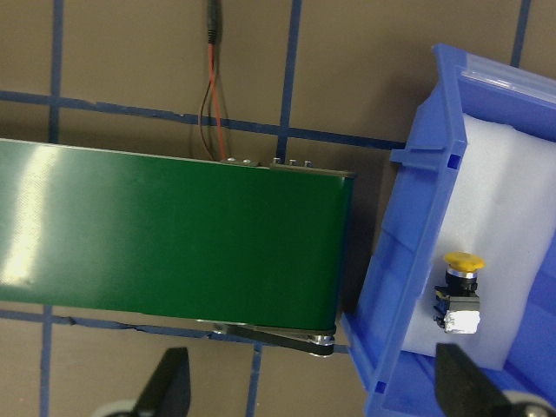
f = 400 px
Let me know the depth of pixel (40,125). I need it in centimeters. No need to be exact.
42 cm
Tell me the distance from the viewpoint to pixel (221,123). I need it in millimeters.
426 mm
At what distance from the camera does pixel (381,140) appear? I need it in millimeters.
436 mm
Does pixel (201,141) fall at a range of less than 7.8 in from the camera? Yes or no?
no
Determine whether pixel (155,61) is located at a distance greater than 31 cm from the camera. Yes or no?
yes
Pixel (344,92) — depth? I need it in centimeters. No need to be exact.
43 cm
